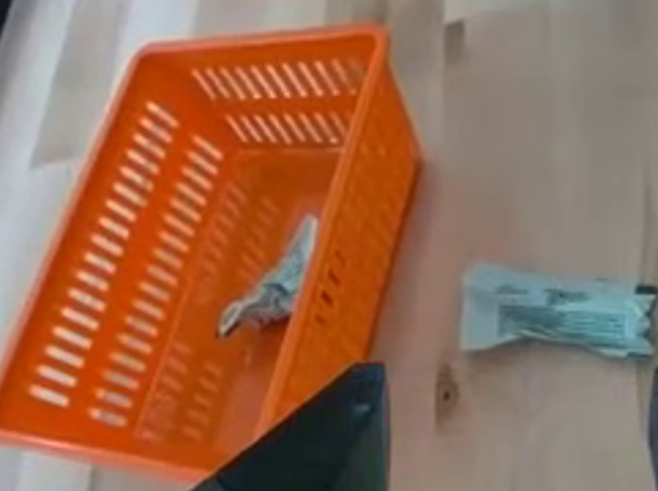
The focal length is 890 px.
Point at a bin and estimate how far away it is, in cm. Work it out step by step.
Location: (203, 255)
Opposite edges: (77, 188), (381, 317)
Size in the image = √((381 − 77)² + (317 − 188)²) = 330 px
Actual size ≈ 11.8 cm
Depth = focal length × actual size / size in the image = 890 × 11.8 / 330 = 31.8 cm
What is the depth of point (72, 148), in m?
0.416
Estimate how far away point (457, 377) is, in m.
0.282
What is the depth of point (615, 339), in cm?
25.9
